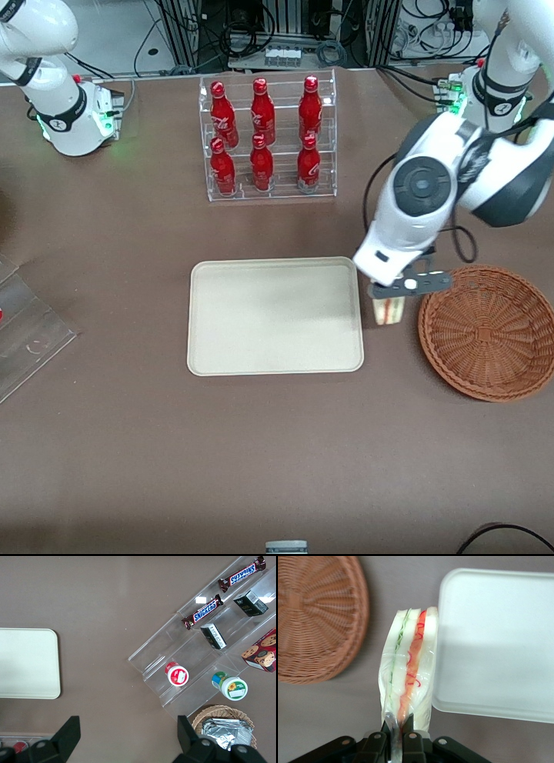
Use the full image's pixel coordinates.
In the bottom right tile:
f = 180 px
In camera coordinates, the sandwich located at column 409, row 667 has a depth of 15.6 centimetres.
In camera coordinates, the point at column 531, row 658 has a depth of 32.9 centimetres.
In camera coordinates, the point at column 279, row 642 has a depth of 35.0 centimetres.
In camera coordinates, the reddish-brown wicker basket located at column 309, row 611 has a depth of 32.6 centimetres.
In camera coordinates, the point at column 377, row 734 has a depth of 11.6 centimetres.
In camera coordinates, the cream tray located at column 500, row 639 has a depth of 32.5 centimetres.
